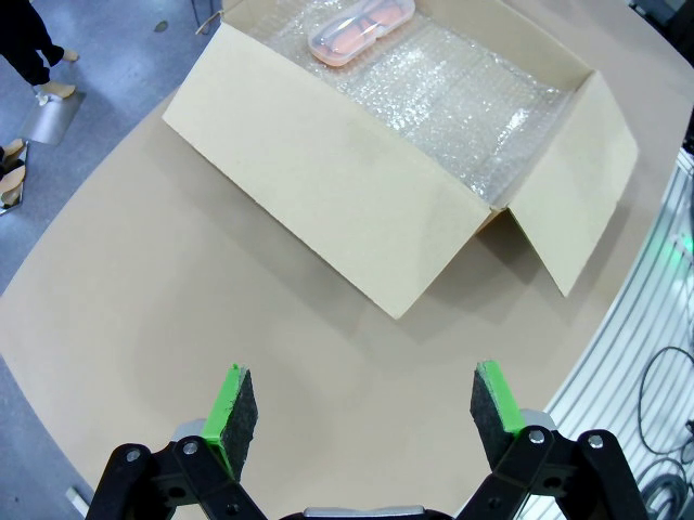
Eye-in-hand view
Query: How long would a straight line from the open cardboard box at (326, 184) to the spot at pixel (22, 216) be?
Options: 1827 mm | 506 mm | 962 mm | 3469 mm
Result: 1827 mm
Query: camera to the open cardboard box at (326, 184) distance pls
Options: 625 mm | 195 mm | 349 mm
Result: 349 mm
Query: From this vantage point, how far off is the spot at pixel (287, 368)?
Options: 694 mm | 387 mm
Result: 387 mm
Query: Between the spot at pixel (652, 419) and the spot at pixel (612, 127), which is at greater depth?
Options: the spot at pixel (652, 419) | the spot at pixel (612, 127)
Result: the spot at pixel (652, 419)
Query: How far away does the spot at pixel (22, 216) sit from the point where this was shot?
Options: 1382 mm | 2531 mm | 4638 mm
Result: 1382 mm
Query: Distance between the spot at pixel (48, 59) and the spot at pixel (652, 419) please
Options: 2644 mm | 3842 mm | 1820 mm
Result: 2644 mm
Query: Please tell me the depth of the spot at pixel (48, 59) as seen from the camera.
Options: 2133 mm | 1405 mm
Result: 1405 mm
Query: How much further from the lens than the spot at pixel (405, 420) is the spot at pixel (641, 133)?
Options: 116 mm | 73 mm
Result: 73 mm
